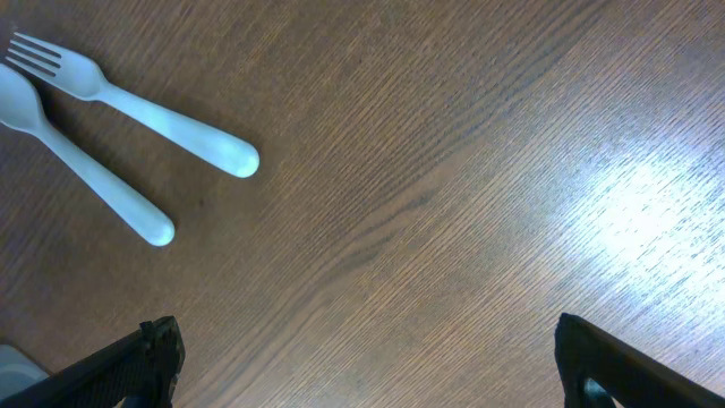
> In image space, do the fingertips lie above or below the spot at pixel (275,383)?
Above.
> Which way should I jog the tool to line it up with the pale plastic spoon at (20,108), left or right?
Left.
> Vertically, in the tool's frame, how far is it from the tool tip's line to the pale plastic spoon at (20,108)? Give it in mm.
Up by 30 mm.
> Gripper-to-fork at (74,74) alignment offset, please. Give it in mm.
Left by 176 mm / up by 50 mm.
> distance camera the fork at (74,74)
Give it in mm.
Approx. 223 mm.
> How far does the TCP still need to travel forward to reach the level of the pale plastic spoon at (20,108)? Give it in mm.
Approx. 158 mm.
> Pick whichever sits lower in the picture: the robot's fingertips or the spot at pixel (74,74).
The robot's fingertips.
